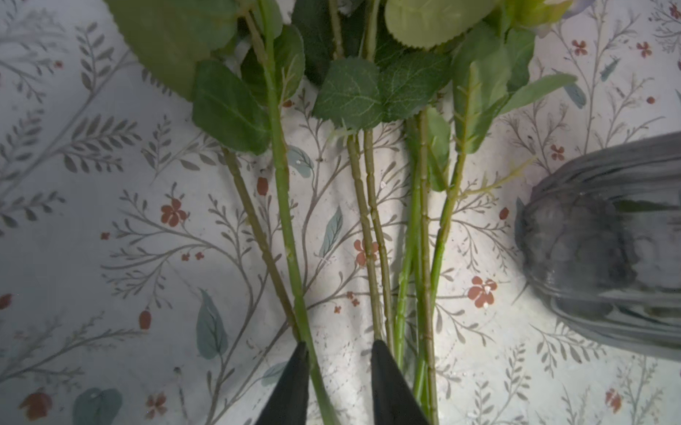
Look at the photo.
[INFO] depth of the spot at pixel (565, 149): 6.9 in
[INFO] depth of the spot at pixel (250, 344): 5.0 in
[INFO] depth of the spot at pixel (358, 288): 5.5 in
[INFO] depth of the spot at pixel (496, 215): 6.3 in
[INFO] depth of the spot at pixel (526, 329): 5.9 in
